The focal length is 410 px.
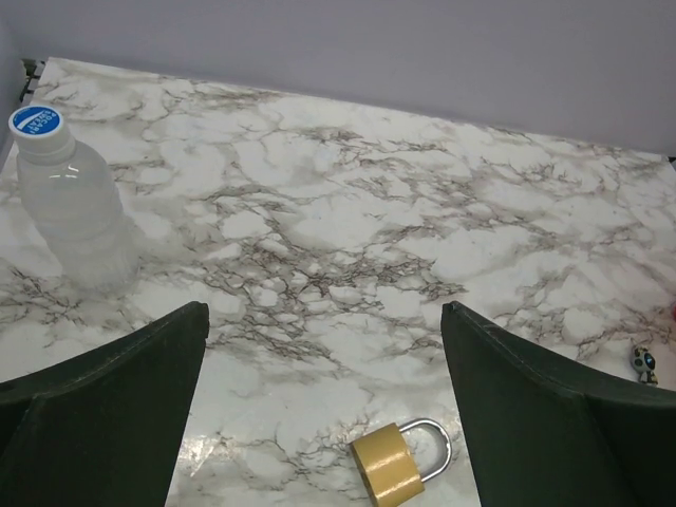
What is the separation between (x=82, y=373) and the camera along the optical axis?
83mm

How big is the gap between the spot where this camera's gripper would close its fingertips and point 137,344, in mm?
65

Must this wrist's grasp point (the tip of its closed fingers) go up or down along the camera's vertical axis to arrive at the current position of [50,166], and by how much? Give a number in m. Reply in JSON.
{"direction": "up", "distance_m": 0.080}

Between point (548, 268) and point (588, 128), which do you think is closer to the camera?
point (548, 268)

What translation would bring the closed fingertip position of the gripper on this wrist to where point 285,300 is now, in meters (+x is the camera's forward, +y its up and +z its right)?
(0.315, -0.028, -0.055)

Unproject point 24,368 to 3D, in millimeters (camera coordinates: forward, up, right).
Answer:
(366, -98, -283)

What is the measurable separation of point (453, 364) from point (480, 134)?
2.173 feet

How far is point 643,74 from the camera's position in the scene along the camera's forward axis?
673mm

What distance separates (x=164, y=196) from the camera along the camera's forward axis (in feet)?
1.61

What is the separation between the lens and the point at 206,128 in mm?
561

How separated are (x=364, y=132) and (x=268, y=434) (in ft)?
1.48

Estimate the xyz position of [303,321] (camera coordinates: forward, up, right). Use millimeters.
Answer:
(457, -69, -41)

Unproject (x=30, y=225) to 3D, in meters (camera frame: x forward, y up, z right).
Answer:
(0.432, 0.035, -0.328)

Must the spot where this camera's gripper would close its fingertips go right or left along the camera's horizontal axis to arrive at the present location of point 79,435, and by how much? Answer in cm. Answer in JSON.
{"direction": "left", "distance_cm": 4.3}

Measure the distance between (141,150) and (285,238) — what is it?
0.21m

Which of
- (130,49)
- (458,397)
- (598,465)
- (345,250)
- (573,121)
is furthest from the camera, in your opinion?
(573,121)

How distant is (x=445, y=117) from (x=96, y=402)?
723 mm

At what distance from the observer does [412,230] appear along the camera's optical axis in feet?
1.85

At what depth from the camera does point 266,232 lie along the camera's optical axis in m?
0.50

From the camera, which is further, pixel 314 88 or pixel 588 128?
pixel 588 128

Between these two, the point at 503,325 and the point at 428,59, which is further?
the point at 428,59

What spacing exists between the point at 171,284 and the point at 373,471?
276 millimetres

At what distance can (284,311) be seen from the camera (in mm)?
458

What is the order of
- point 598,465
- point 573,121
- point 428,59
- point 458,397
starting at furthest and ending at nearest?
point 573,121 > point 428,59 > point 458,397 > point 598,465

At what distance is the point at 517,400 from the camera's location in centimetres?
8.6

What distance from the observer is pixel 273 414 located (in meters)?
0.40

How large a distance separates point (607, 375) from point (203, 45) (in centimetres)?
63.1
